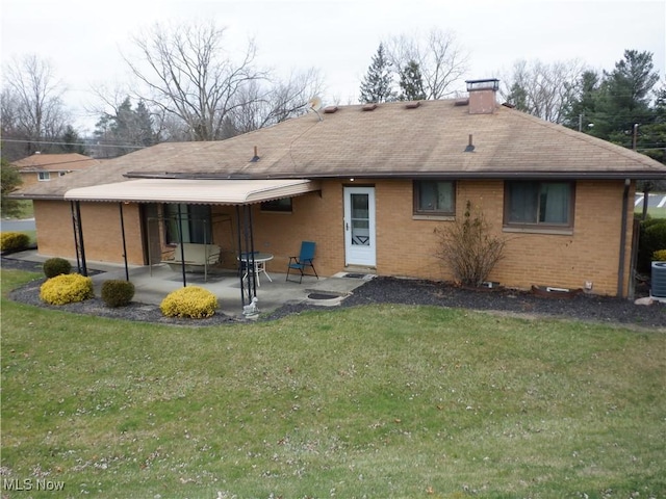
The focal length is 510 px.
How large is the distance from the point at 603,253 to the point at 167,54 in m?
41.6

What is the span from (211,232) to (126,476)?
10591 mm

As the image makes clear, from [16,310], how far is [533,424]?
11.6 meters

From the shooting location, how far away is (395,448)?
578 centimetres

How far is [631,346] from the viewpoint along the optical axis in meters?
8.16

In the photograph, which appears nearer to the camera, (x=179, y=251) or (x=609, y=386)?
(x=609, y=386)

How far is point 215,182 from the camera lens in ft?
46.1

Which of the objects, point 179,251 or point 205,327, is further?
point 179,251

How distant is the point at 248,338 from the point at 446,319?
3.74 m

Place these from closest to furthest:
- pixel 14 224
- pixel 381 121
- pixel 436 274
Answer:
pixel 436 274 < pixel 381 121 < pixel 14 224

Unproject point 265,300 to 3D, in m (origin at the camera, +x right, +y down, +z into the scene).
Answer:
(-1.53, 1.18, 11.72)

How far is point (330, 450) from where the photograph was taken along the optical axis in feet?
19.1

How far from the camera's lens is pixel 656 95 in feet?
128

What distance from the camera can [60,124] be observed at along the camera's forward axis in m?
63.2

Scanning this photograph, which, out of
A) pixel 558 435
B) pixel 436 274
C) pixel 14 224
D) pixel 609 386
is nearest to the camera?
pixel 558 435

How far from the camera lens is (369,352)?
8445 millimetres

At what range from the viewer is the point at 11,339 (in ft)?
33.5

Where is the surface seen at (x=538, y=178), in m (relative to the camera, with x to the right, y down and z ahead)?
(4.23, -1.47, 10.57)

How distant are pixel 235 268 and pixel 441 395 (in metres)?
9.46

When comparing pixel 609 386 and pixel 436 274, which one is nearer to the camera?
pixel 609 386

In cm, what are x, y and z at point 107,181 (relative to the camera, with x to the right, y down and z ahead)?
(-796, -241, 1816)

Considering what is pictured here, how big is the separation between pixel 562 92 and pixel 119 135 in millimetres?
51055

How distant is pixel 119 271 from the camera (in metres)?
16.0
